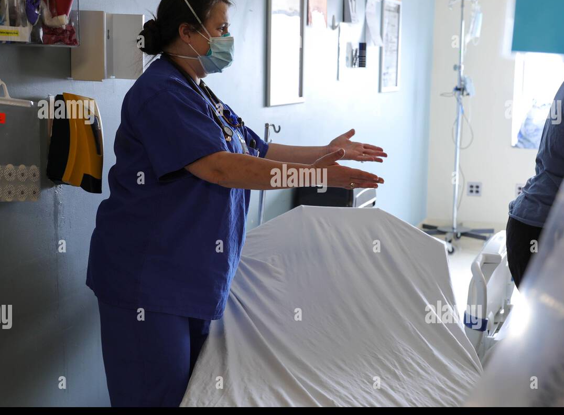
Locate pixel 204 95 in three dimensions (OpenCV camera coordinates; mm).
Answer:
(-202, -293, 1734)

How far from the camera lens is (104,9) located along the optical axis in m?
1.97

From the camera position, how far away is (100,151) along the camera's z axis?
1.88m

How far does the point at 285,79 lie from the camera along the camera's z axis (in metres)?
3.10

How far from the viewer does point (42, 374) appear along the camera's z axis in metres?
1.92

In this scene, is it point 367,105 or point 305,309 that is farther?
point 367,105

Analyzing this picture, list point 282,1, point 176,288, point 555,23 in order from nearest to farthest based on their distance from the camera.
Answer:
1. point 555,23
2. point 176,288
3. point 282,1

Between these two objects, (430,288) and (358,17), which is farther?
(358,17)

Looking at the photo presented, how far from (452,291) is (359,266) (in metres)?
0.29

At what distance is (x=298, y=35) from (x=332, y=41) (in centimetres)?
46

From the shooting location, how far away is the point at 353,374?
5.36 ft

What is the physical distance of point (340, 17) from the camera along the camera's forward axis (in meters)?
3.67

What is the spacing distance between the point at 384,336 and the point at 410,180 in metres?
3.55

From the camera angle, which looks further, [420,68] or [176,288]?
[420,68]

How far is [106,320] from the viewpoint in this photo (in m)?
1.66

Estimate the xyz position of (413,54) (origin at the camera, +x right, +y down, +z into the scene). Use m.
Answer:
(1.02, -1.18, 5.11)

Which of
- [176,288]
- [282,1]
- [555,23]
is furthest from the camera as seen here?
[282,1]

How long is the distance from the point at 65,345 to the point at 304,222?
0.84 m

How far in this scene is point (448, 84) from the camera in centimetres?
565

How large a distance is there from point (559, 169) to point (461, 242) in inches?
134

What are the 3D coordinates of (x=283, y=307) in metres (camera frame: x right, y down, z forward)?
(0.01, 0.29, 1.92)

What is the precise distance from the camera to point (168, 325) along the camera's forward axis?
1.59 metres
